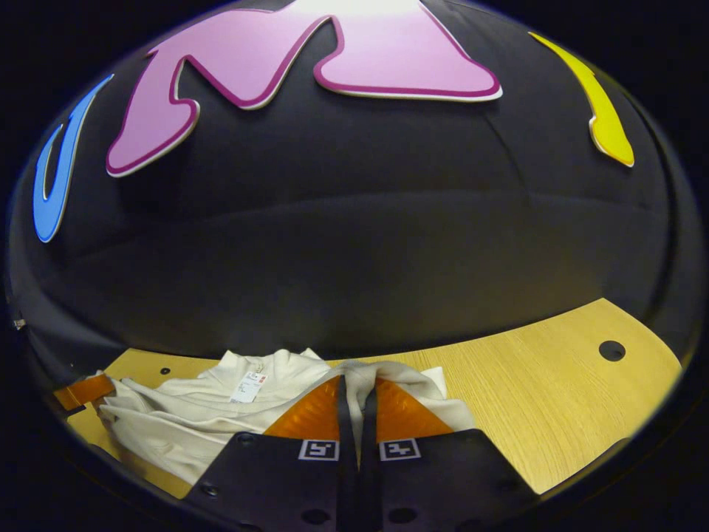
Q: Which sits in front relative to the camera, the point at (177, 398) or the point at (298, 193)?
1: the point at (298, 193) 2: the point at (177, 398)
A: 1
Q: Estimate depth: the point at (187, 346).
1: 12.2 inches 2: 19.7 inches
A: 1
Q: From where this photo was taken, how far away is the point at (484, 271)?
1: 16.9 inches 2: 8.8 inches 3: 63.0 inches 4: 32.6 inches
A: 2
